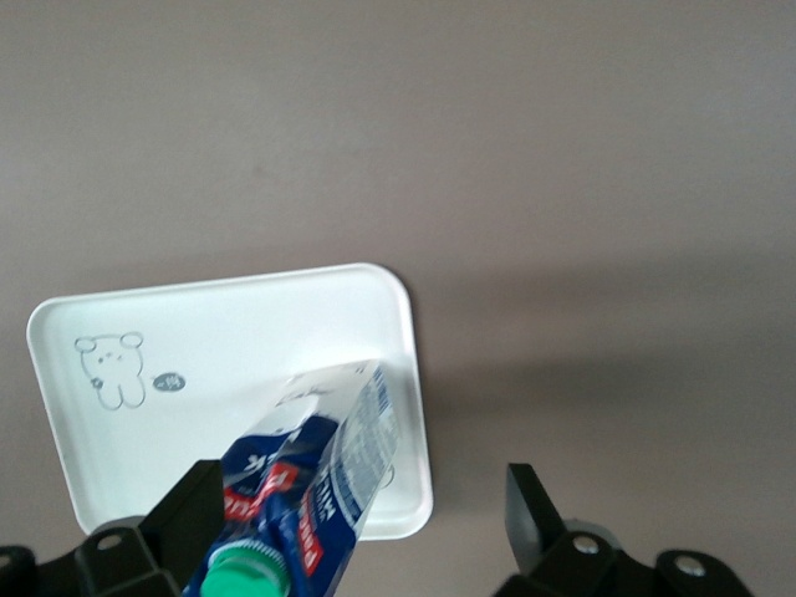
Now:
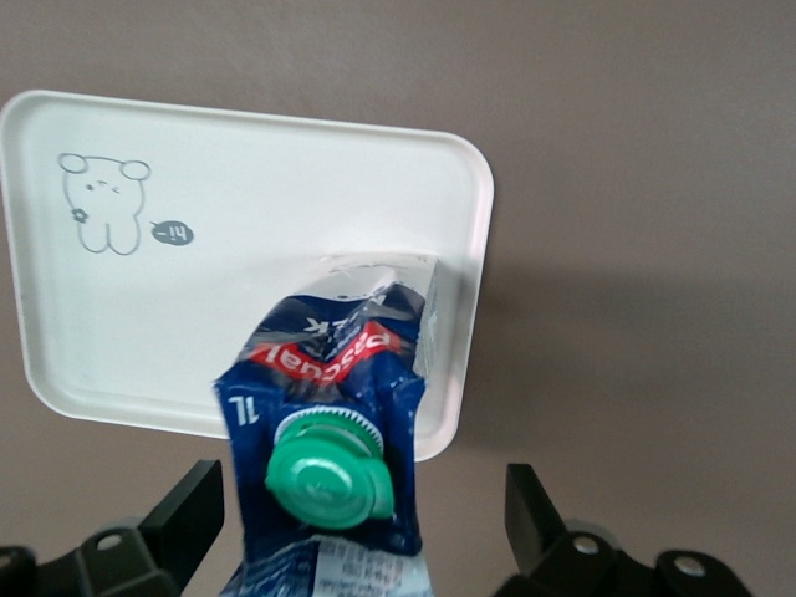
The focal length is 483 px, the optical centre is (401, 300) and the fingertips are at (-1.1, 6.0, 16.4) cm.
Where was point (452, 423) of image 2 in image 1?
[428, 497]
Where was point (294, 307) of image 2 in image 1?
[240, 449]
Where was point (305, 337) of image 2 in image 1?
[242, 477]
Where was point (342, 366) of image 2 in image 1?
[258, 501]
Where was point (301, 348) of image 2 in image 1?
[235, 490]
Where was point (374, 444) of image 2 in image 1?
[274, 563]
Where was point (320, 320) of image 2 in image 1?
[259, 455]
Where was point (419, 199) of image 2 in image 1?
[353, 317]
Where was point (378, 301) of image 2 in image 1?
[293, 437]
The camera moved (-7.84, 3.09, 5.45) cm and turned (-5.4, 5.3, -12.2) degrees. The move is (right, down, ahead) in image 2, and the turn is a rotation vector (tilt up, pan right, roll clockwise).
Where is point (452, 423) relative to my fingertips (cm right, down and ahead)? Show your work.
Same point in image 1: (428, 497)
Lens distortion: small
Without the rotation = (428, 497) rotated by (5.4, -5.3, 12.2) degrees = (347, 443)
Shift in x = 347 − 452 = -105 px
Pixels from centre = 347 − 401 = -54 px
Depth = (focal length × move right − pixels from centre × move ahead) / shift = (483 × (-7.84) − (-54) × 5.45) / (-105) = (-3786.72 − (-294.3)) / (-105) = -3492.42 / (-105) = 33.3 cm
Right of the camera = (x − centre x) × depth / focal length = (452 − 401) × 33.3 / 483 = 3.5 cm
Down from the camera = (y − centre y) × depth / focal length = (423 − 300) × 33.3 / 483 = 8.5 cm
From the fingertips = (right, down, depth) − fingertips = (3.5, 8.5, 33.3) − (-1.1, 6.0, 16.4) = (4.6, 2.5, 16.9) cm
Is that point where the fingertips would close? no
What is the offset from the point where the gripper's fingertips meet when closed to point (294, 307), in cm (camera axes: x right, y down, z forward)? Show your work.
Same point in image 1: (240, 449)
Lens distortion: small
Without the rotation = (240, 449) rotated by (5.4, -5.3, 12.2) degrees = (169, 363)
Shift in x = 169 − 294 = -125 px
Pixels from centre = 169 − 401 = -232 px
Depth = (focal length × move right − pixels from centre × move ahead) / shift = (483 × (-7.84) − (-232) × 5.45) / (-125) = (-3786.72 − (-1264.4)) / (-125) = -2522.32 / (-125) = 20.2 cm
Right of the camera = (x − centre x) × depth / focal length = (294 − 401) × 20.2 / 483 = -4.5 cm
Down from the camera = (y − centre y) × depth / focal length = (307 − 300) × 20.2 / 483 = 0.3 cm
From the fingertips = (right, down, depth) − fingertips = (-4.5, 0.3, 20.2) − (-1.1, 6.0, 16.4) = (-3.4, -5.7, 3.8) cm
Is that point where the fingertips would close? no
